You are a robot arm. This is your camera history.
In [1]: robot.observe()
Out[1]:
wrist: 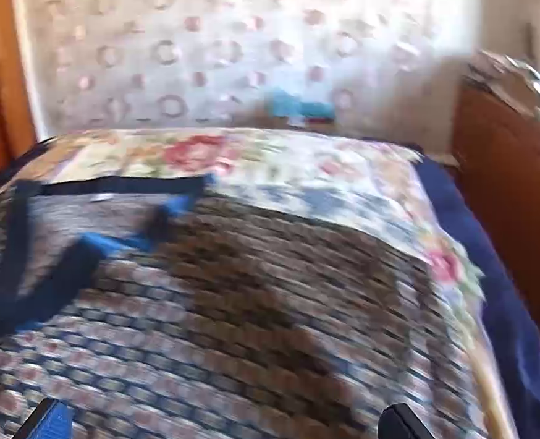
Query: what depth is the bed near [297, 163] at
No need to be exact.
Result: 1.2 m
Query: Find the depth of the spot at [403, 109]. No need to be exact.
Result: 2.0 m
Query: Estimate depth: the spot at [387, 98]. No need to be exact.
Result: 1.9 m
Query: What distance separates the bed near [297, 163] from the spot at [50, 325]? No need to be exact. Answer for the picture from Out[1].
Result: 1.0 m
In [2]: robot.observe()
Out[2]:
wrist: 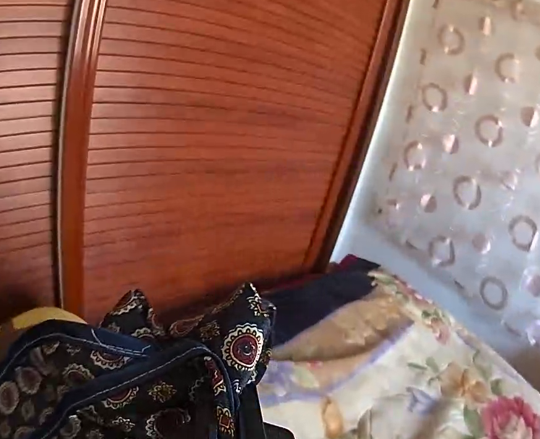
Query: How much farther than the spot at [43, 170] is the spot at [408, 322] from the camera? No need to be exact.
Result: 0.4 m
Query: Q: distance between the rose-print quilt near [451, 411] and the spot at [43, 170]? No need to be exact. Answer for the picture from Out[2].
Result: 0.9 m
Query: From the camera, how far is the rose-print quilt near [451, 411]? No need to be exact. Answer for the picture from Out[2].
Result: 0.7 m
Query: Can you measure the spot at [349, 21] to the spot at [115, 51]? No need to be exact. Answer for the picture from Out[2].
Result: 0.5 m
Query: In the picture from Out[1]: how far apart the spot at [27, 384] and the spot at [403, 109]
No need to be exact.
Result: 2.1 m
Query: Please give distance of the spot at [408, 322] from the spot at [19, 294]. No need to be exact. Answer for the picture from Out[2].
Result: 0.9 m
